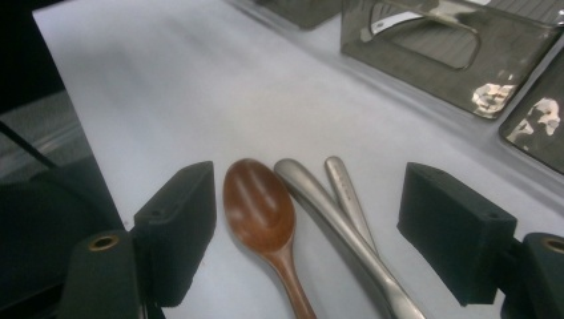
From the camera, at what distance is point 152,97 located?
0.274 m

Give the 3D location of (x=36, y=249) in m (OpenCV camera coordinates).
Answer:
(-0.174, 0.064, 0.203)

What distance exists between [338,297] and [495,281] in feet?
0.339

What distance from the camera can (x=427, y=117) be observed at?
0.744 ft

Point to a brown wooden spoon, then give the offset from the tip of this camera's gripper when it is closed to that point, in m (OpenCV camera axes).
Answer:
(258,205), offset (-0.023, 0.021, 0.061)

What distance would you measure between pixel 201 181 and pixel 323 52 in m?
0.242

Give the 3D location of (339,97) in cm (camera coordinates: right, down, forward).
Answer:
(5.0, -5.3, 25.0)

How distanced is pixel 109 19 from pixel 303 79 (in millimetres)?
287

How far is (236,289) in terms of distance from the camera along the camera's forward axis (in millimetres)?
166

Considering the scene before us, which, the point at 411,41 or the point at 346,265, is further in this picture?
the point at 411,41

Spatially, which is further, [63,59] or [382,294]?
[63,59]

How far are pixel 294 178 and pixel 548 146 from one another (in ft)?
0.524

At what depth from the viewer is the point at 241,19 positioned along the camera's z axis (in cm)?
34.2

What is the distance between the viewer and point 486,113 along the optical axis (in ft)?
0.696

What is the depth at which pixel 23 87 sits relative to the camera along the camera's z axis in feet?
3.893

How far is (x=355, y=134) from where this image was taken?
224 millimetres

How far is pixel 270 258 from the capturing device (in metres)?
0.164

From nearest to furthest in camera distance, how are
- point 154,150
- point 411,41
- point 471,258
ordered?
point 471,258 → point 154,150 → point 411,41
